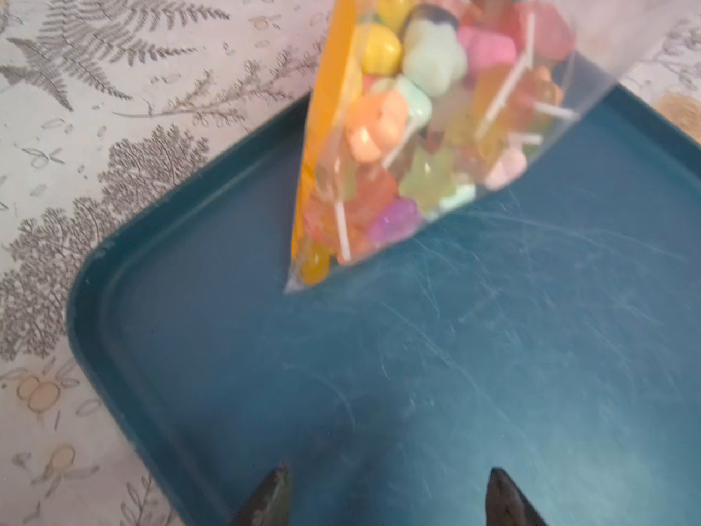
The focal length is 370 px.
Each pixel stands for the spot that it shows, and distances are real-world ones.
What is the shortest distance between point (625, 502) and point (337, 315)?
12.7cm

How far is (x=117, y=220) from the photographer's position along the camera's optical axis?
0.180m

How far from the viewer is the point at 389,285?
0.509 ft

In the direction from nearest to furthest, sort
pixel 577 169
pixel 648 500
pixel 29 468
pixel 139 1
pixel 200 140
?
pixel 648 500 → pixel 29 468 → pixel 577 169 → pixel 200 140 → pixel 139 1

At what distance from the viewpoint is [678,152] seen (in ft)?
0.560

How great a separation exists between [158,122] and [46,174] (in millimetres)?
53

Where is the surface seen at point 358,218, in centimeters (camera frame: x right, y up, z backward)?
(0.3, 1.4, -12.9)

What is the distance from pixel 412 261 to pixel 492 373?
54mm

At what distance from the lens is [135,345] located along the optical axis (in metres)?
0.154

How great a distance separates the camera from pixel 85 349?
150 millimetres

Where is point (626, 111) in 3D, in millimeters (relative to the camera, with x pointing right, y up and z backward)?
(149, 76, -182)

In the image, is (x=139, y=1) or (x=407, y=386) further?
(x=139, y=1)

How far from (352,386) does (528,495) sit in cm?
7.5

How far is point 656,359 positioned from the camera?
0.138m

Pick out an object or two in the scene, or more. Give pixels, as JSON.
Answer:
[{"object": "candies", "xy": [425, 103]}]

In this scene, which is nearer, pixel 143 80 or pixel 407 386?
pixel 407 386

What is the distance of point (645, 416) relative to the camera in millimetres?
131

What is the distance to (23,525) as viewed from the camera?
139 millimetres
